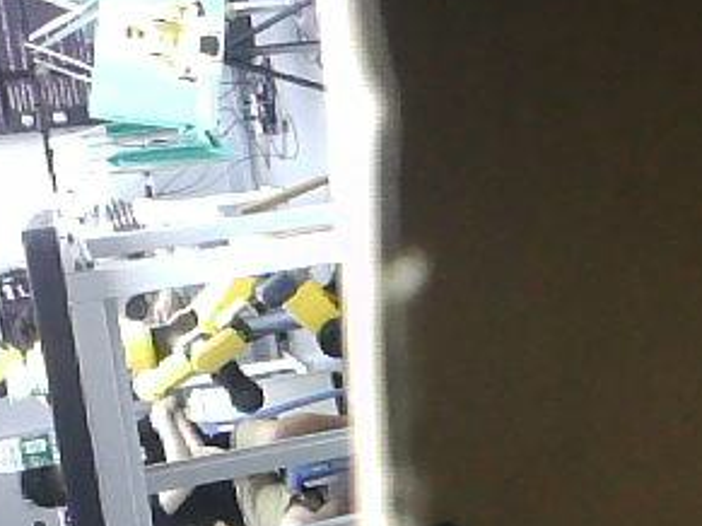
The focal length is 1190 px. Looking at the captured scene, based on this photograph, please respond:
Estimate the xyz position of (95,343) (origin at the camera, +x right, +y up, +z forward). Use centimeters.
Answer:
(-39.5, -12.6, 185.5)

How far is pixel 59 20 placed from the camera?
3.62m

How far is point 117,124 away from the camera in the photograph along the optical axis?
352.1cm

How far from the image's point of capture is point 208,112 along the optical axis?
3.54 meters

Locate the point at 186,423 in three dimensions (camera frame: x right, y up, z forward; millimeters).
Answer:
(-594, -584, 4324)

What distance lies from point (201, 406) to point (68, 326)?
2.55 m

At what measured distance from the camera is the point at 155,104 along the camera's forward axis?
3.51 m

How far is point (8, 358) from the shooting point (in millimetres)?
3456

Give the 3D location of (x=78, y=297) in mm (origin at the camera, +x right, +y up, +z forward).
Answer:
(-419, -54, 1846)

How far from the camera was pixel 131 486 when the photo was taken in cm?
188.4

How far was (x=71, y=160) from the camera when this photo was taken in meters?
3.56

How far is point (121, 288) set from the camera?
1.85m

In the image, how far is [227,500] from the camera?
4.42 m
